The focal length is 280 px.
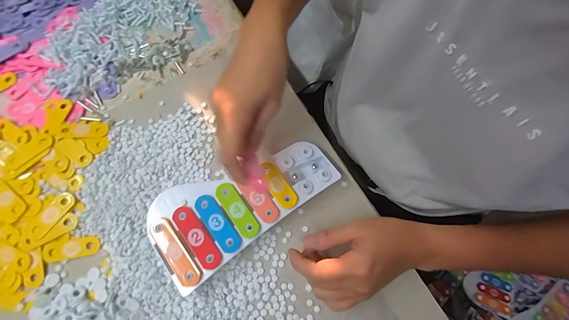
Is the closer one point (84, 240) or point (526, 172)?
point (526, 172)

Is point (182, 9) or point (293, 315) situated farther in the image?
point (182, 9)

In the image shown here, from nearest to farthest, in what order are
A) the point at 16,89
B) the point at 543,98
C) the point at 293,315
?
the point at 543,98 → the point at 293,315 → the point at 16,89

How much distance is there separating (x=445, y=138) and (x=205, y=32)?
38.7 centimetres

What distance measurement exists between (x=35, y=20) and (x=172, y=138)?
0.313m

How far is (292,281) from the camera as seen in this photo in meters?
0.337

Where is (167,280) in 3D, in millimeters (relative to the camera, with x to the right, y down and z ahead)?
(-139, 143, 331)

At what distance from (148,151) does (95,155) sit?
0.072 m

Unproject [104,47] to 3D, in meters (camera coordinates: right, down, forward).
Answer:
(-0.278, -0.173, 0.428)

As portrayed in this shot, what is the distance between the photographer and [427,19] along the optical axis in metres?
0.245

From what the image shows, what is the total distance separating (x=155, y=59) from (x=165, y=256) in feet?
0.982

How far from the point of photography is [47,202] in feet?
1.167

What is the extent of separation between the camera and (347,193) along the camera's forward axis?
1.222 feet

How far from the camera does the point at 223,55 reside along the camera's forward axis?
440mm

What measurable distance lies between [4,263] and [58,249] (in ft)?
0.207

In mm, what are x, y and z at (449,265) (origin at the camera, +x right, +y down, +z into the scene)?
(184, 118, 309)

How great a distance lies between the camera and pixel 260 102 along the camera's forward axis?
10.51 inches

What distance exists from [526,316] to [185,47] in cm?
98.5

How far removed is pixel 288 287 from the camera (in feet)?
1.100

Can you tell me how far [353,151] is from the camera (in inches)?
16.48

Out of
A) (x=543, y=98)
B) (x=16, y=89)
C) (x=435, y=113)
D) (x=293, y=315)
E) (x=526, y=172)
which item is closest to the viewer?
(x=543, y=98)

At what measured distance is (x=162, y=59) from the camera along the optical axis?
43.3 cm
